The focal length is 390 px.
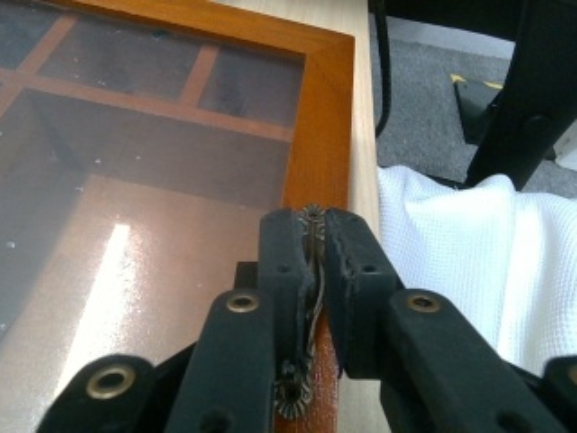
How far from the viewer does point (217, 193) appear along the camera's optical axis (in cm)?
15.1

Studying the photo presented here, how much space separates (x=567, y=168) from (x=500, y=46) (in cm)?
58.0

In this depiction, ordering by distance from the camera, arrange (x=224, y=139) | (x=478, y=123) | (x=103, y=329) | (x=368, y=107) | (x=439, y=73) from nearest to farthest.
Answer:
(x=103, y=329)
(x=224, y=139)
(x=368, y=107)
(x=478, y=123)
(x=439, y=73)

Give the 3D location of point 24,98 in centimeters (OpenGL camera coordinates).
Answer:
(-11.0, 4.9, -15.7)

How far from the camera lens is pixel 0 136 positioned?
143mm

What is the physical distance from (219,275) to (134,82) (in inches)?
3.91

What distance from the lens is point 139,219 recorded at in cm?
13.8

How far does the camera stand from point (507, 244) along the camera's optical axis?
0.25 m

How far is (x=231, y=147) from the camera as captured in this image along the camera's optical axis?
163 millimetres

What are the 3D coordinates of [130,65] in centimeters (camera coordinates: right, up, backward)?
(-7.1, 6.8, -17.3)

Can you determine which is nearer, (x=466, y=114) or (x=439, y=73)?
(x=466, y=114)

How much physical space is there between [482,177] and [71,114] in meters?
0.42

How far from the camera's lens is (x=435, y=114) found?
134.6 cm

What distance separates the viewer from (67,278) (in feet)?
0.39

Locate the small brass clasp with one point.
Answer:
[312,298]

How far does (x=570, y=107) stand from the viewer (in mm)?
357

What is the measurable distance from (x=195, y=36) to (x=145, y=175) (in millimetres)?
79

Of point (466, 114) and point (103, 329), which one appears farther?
point (466, 114)
